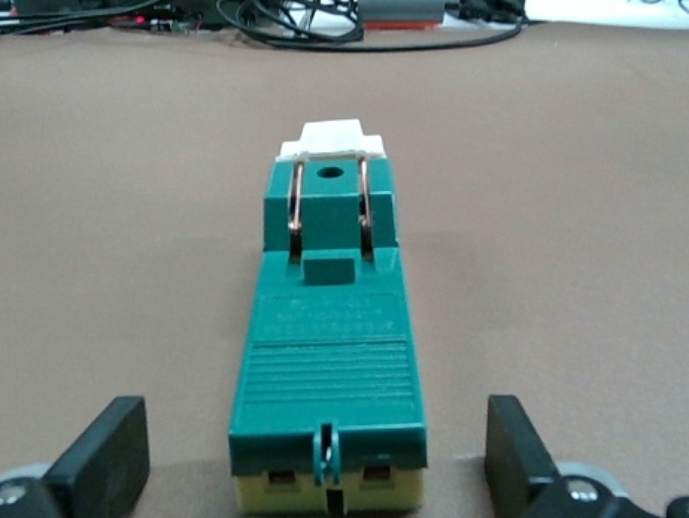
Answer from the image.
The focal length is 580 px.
What's the load switch's width? Answer: Close to 4 cm.
